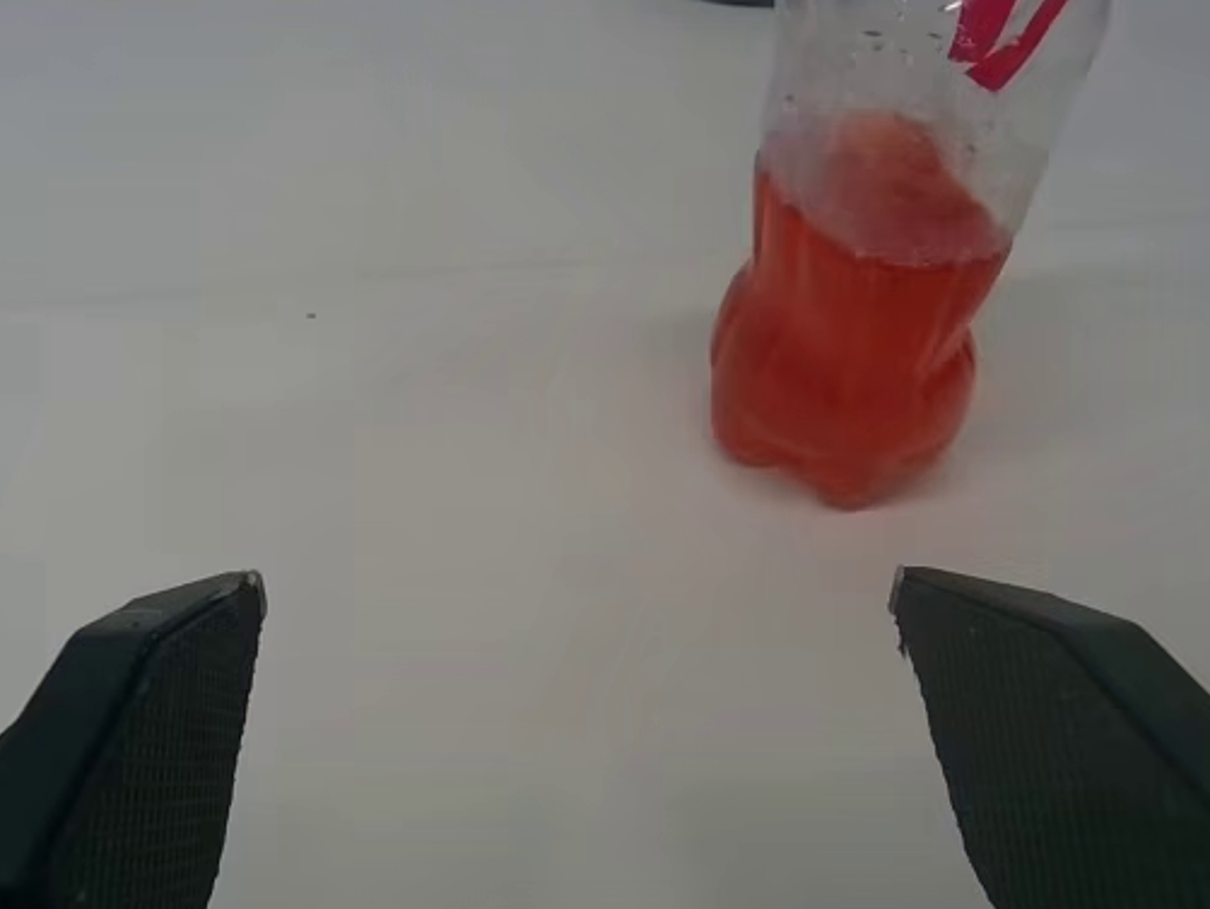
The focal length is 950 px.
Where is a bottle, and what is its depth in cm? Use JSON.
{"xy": [934, 56], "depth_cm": 16.1}
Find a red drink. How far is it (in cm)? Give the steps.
Position in the image: (842, 348)
Edges: (739, 276), (970, 338)
Apparent size = sqrt((970 - 739)^2 + (338 - 276)^2) = 239 px
Actual size: about 5.1 cm
Distance = focal length * actual size / apparent size = 950 * 5.1 / 239 = 20.3 cm
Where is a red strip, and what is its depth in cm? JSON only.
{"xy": [999, 68], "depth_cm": 16.0}
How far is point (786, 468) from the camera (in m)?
0.226
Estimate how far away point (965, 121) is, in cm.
16.6
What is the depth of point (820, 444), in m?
0.214
